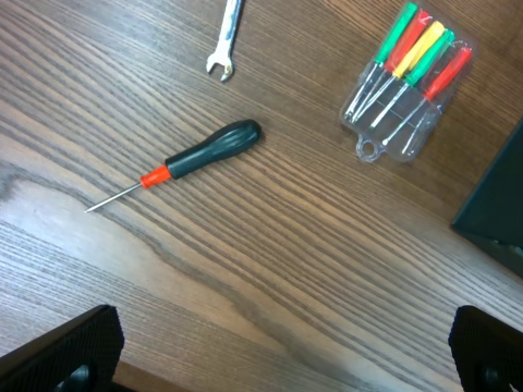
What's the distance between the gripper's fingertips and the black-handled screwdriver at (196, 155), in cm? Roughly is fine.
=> 19 cm
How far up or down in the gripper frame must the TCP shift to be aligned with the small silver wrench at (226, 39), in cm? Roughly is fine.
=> Up 6 cm
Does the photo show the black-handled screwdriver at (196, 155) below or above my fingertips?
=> Above
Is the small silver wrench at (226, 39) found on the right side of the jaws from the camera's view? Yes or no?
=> No
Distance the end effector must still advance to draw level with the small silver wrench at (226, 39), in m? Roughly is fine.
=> 0.22 m
